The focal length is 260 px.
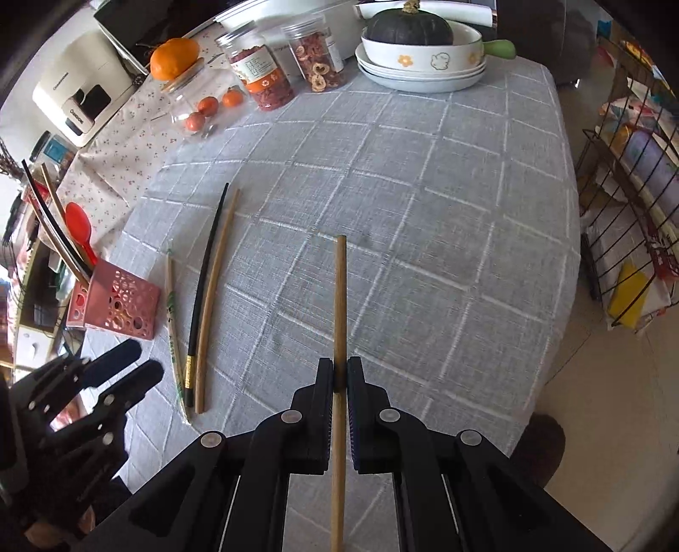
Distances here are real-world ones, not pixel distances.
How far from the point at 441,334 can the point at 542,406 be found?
9.8cm

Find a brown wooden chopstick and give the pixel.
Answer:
(339, 297)

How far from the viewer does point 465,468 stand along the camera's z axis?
56 mm

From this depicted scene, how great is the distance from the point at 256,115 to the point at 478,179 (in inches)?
12.66

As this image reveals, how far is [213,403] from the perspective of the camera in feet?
0.67

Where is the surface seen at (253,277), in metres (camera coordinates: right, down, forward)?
(-0.078, -0.019, 0.224)

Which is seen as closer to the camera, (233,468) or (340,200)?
(233,468)

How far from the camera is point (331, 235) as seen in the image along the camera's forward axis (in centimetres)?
21.4

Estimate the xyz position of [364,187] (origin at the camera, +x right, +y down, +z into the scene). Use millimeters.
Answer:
(21, -98, 217)

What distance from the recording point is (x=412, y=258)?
0.622ft

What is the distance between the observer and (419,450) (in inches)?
2.52

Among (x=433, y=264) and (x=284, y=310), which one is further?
(x=284, y=310)

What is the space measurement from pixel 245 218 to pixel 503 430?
11.52 inches

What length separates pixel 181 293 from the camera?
0.25 metres

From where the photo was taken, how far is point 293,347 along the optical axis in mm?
197

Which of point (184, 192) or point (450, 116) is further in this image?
point (184, 192)

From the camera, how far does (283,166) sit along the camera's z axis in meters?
0.25

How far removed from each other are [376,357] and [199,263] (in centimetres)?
20.8
